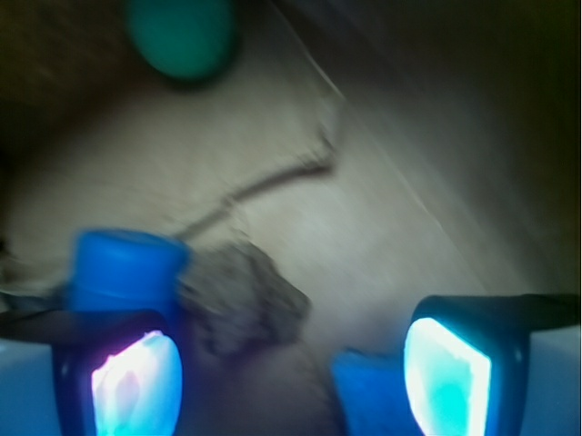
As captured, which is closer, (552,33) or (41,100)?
(552,33)

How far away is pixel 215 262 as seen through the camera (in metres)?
0.078

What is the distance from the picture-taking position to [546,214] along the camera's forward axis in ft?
0.278

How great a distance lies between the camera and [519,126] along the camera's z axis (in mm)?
82

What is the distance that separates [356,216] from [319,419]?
2.69 inches

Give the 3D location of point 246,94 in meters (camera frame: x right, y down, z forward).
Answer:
(-0.012, -0.051, 0.118)

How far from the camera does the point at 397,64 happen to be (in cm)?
10.4

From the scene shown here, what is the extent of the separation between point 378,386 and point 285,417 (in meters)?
0.039

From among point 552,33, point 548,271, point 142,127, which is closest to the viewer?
point 552,33

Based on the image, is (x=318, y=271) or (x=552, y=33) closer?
(x=552, y=33)

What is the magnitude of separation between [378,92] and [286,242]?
65 millimetres

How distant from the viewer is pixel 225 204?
0.112 meters

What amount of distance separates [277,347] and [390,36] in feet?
0.377

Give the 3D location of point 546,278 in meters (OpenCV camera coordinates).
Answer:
(0.086, 0.018, 0.088)

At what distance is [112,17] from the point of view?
12.4 centimetres

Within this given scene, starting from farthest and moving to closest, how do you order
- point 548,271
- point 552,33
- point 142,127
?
point 142,127 > point 548,271 > point 552,33

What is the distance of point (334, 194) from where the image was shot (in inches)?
4.22

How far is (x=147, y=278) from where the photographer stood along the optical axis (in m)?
0.078

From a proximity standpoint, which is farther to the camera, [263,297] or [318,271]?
[318,271]

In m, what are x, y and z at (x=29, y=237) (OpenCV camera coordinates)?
(-0.108, 0.007, 0.123)

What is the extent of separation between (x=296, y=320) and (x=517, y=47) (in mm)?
99

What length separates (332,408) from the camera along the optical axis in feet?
0.310
